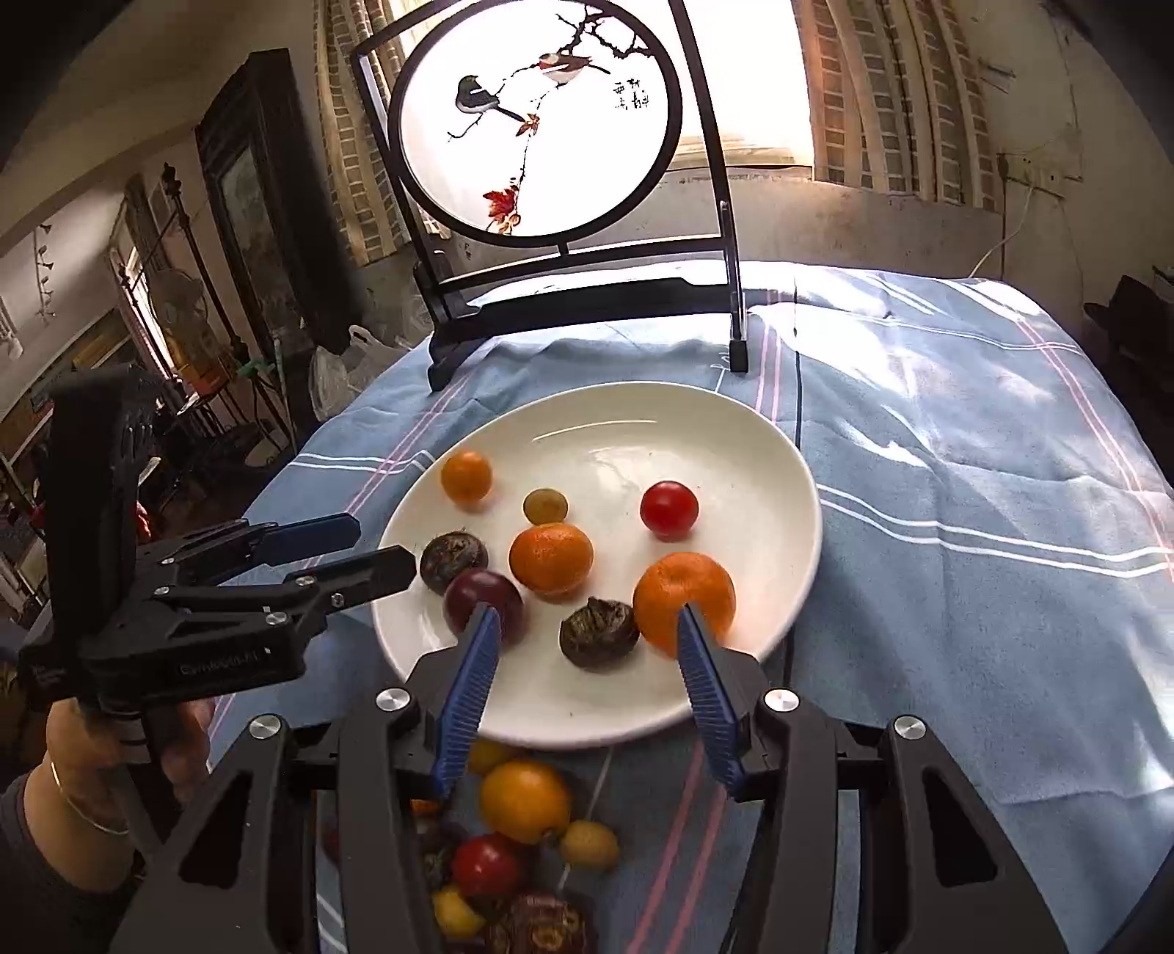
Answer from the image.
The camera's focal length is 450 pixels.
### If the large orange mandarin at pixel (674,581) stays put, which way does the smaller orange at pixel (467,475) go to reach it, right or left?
right

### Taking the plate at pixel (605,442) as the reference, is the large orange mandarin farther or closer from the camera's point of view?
closer

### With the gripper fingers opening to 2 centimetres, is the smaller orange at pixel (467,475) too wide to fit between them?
Yes.

